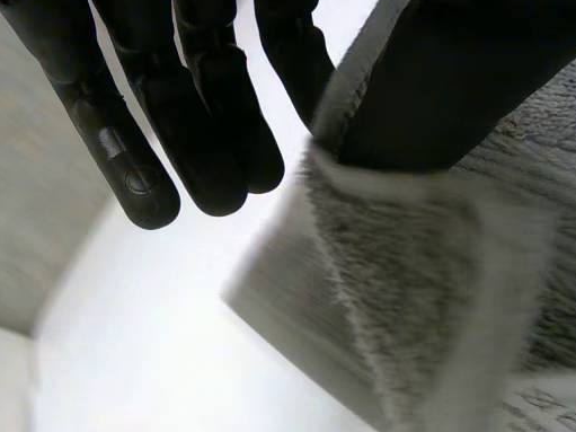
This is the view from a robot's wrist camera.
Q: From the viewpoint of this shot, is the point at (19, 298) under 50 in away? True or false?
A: True.
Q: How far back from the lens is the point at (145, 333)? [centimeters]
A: 38.5 cm.
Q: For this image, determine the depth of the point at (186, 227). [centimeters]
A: 42.7 cm.
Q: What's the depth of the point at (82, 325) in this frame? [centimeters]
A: 50.9 cm.
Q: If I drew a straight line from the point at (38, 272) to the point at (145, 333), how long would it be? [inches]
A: 14.5 in.
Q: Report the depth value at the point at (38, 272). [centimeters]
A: 65.2 cm.
